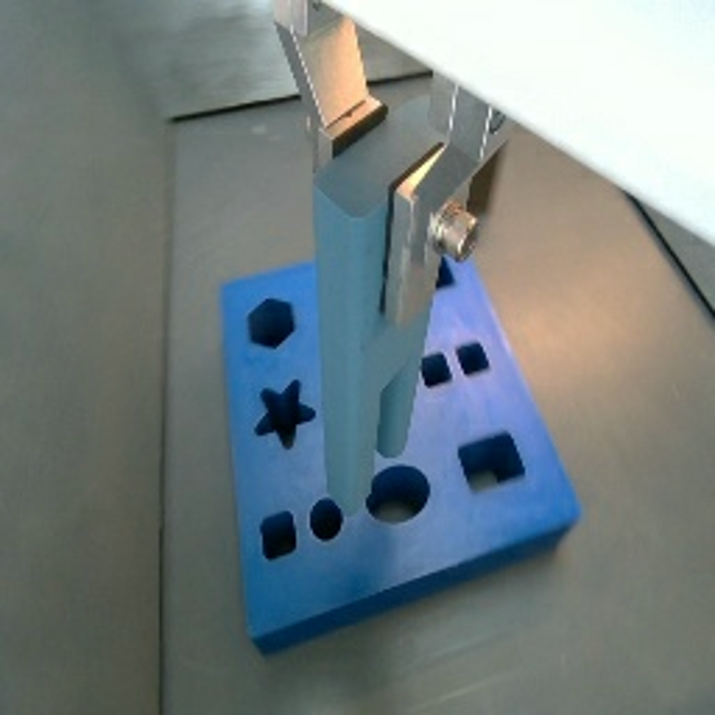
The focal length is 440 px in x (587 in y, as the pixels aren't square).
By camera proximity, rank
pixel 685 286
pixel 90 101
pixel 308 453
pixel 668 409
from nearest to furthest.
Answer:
pixel 308 453
pixel 668 409
pixel 685 286
pixel 90 101

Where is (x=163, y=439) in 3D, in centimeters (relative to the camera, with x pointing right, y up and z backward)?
(-16.3, -5.2, -38.4)

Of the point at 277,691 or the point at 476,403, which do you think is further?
the point at 476,403

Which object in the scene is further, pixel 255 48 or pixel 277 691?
pixel 255 48

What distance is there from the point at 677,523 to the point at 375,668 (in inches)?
9.95

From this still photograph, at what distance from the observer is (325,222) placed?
0.127 m

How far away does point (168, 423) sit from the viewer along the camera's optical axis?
0.391 metres

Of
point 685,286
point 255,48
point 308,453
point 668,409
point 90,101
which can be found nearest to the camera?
point 308,453

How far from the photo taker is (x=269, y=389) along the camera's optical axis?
34.7cm

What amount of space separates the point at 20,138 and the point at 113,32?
0.250 metres

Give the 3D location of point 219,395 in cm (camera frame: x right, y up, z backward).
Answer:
(-12.0, -2.4, -40.3)

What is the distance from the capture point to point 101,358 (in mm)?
362

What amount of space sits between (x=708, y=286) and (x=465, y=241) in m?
0.467

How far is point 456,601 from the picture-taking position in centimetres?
32.0

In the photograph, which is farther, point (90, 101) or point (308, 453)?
point (90, 101)

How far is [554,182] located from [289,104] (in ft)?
1.182

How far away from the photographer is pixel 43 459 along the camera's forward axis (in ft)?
0.970

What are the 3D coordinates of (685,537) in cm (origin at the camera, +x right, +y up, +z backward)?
(26.2, -10.4, -33.7)

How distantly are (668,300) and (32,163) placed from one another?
24.36 inches

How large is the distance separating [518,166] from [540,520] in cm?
36.9

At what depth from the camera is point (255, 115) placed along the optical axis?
0.602 meters

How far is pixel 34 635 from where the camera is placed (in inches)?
9.97

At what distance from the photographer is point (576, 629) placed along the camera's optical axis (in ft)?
1.017
